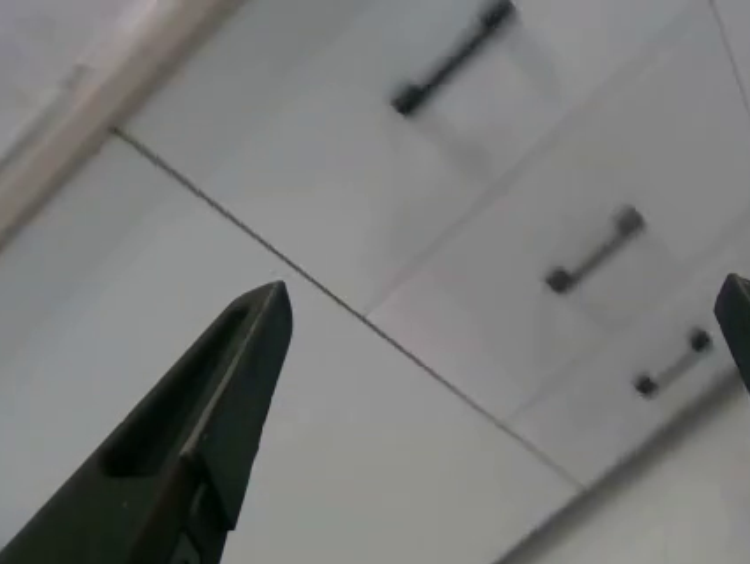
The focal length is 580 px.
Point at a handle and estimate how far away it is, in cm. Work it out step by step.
Location: (562, 279)
Edge pixels: (551, 290), (639, 214)
Apparent size = sqrt((639 - 551)**2 + (290 - 214)**2) = 116 px
True size ~ 10.6 cm
Distance from the camera = focal length * true size / apparent size = 580 * 10.6 / 116 = 53.0 cm
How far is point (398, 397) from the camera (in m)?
0.541
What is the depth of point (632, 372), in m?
0.651
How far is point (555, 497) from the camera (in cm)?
72.8
